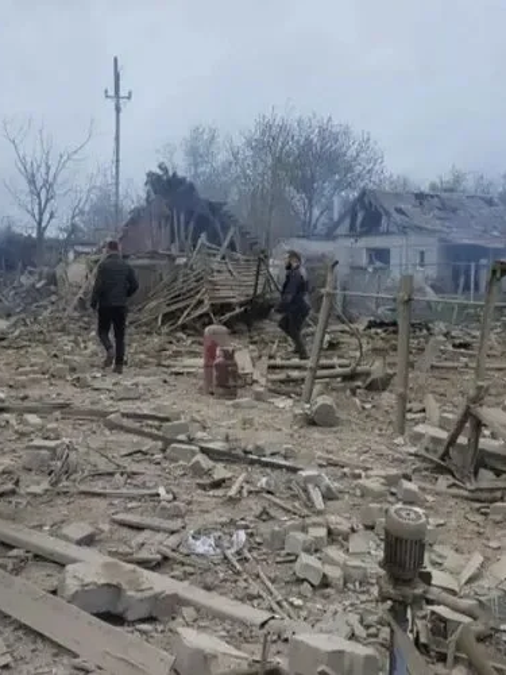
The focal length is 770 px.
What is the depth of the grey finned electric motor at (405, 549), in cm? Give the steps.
Edges: (408, 505), (399, 583)
Physical size ≈ 29.3 cm
Size in the image = √((408 − 399)² + (583 − 505)²) = 79 px
Depth = focal length × physical size ÷ size in the image = 770 × 29.3 ÷ 79 = 285.6 cm
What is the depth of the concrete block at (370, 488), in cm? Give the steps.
Edges: (355, 484), (389, 493)
Physical size ≈ 25.9 cm
Size in the image = √((389 − 355)² + (493 − 484)²) = 35 px
Depth = focal length × physical size ÷ size in the image = 770 × 25.9 ÷ 35 = 569.8 cm
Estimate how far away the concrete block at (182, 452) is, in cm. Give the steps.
Edges: (165, 449), (199, 454)
Physical size ≈ 28.9 cm
Size in the image = √((199 − 165)² + (454 − 449)²) = 34 px
Depth = focal length × physical size ÷ size in the image = 770 × 28.9 ÷ 34 = 654.5 cm
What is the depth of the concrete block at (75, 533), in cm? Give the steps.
Edges: (63, 525), (94, 540)
Physical size ≈ 21.8 cm
Size in the image = √((94 − 63)² + (540 − 525)²) = 34 px
Depth = focal length × physical size ÷ size in the image = 770 × 21.8 ÷ 34 = 493.7 cm
